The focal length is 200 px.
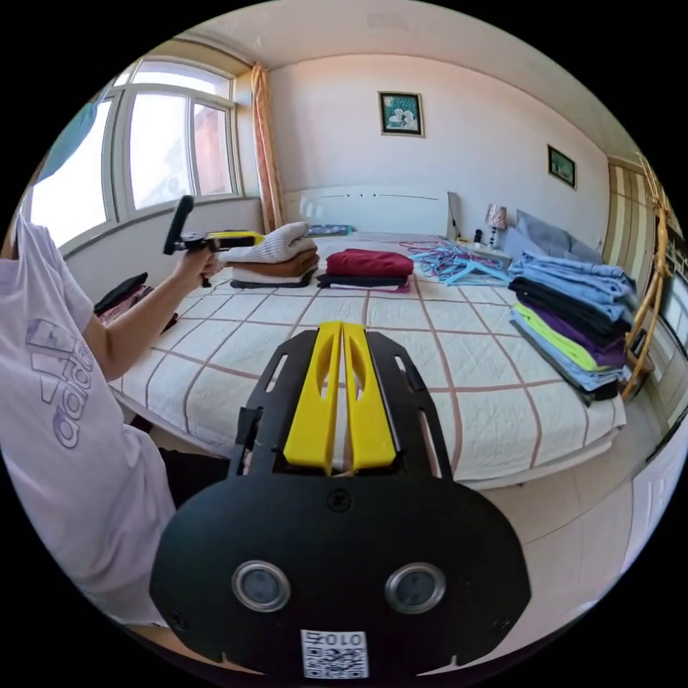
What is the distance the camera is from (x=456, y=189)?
161.2cm

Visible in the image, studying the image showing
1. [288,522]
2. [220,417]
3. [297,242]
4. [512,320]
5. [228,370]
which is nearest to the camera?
[288,522]

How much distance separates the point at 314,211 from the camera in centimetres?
203.1

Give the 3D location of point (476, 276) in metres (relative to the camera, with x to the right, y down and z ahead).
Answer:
(0.676, -0.385, 0.859)

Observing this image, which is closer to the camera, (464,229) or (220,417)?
(220,417)

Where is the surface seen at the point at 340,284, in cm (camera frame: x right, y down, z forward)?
(-1.6, -25.5, 72.9)

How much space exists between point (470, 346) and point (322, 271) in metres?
0.753

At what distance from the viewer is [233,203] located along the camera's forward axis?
140.8cm

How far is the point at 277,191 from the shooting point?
1.760 m

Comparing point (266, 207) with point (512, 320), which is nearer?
point (512, 320)

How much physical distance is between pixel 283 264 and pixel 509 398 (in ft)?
2.771

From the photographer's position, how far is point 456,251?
950 mm

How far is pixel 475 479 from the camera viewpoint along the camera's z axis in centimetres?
29.0

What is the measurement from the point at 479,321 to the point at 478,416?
36.8cm

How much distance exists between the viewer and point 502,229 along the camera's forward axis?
64.84 inches

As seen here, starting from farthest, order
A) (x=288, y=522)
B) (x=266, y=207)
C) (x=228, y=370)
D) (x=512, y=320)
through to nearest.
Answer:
1. (x=266, y=207)
2. (x=512, y=320)
3. (x=228, y=370)
4. (x=288, y=522)

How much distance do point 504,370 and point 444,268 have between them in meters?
0.685

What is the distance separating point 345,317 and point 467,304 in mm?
457

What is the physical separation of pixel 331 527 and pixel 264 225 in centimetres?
252.9

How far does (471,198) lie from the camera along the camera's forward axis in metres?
1.630

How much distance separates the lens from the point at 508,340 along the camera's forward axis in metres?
0.472

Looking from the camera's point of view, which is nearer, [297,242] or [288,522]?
[288,522]

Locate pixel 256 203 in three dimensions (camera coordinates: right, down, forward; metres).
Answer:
(-0.962, -1.624, 1.709)
